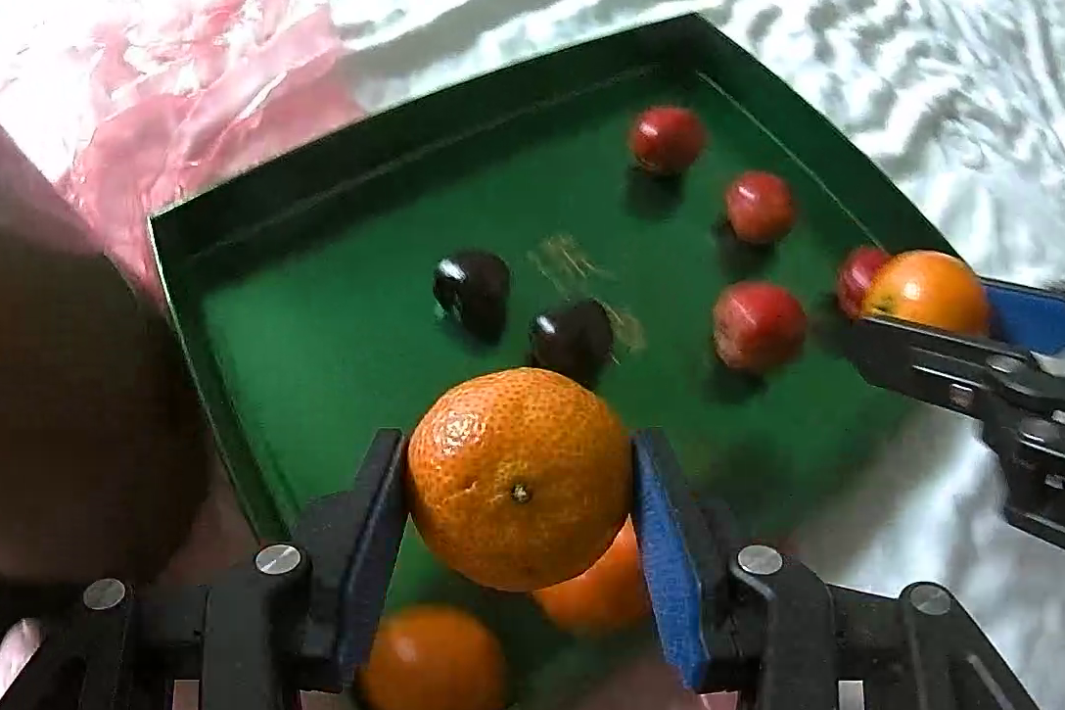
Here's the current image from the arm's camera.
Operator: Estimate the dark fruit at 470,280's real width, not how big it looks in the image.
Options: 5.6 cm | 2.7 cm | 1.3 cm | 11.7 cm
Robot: 2.7 cm
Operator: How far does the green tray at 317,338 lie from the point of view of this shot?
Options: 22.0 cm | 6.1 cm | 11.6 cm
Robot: 22.0 cm
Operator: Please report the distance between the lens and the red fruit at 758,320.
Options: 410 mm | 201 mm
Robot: 201 mm
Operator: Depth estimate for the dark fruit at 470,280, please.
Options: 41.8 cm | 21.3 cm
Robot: 21.3 cm
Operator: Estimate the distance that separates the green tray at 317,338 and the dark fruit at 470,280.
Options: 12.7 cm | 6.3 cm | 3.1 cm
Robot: 6.3 cm
